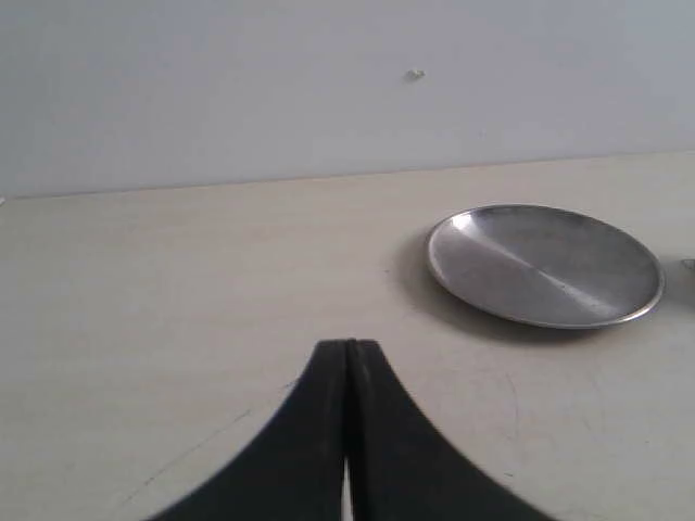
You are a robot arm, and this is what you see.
What depth does the camera see the point at (228, 45) at?
Options: 45.1 in | 23.4 in | 12.1 in
23.4 in
How far is the plate at (642, 304) from me, looking through this camera?
Options: 16.8 in | 47.4 in | 28.2 in
16.8 in
Using depth, how far is the plate at (642, 304) from the point at (523, 216)?
Options: 6.4 in | 24.5 in | 3.3 in | 12.5 in
6.4 in
From this vantage point, how far off is the point at (267, 72)?
Options: 42.4 in | 13.8 in | 24.2 in
24.2 in
What's the camera-distance offset of the point at (523, 216) beyond the point at (503, 431)?
Options: 3.9 in | 8.6 in
8.6 in
Guess how far the point at (534, 356) is from the lens.
Options: 15.8 in | 28.8 in | 4.8 in | 8.7 in
15.8 in
Measure the straight-line distance from the point at (525, 93) to the point at (267, 72).
Options: 12.4 in | 7.6 in
12.4 in
